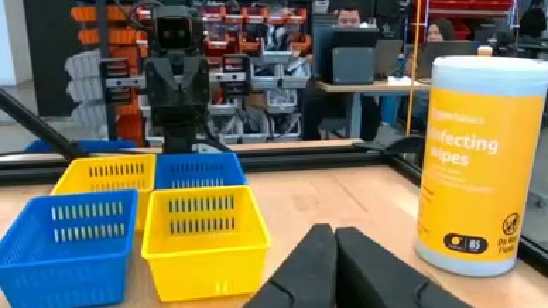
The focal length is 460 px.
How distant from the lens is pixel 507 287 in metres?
0.433

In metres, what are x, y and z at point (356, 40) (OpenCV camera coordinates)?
(0.404, -0.554, 2.239)

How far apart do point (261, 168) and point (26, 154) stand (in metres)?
0.413

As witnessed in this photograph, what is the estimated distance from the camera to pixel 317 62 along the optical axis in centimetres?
230.0

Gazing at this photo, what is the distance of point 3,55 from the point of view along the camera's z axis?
3.860 m

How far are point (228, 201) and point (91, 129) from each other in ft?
7.532

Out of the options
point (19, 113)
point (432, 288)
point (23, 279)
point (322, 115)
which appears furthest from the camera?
point (322, 115)

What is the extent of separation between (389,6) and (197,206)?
14.550 ft

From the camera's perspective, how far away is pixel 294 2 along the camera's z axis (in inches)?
86.01

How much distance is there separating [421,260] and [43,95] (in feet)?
11.841

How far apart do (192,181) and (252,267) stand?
28.6 cm

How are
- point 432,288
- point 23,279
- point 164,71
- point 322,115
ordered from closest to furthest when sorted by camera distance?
1. point 432,288
2. point 23,279
3. point 164,71
4. point 322,115

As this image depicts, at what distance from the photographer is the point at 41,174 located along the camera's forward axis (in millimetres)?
700

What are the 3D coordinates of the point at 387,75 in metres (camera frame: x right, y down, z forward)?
(0.605, -0.415, 2.428)

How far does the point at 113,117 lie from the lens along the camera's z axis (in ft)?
8.313

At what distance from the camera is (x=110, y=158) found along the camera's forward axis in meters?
0.643

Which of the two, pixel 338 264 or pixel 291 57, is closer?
pixel 338 264

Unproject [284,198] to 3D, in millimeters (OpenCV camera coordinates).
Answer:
(16, 64, 654)

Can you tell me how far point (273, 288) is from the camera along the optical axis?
0.235ft

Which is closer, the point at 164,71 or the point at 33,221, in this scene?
the point at 33,221

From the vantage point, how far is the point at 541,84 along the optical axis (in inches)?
15.82

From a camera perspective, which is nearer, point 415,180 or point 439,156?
point 439,156
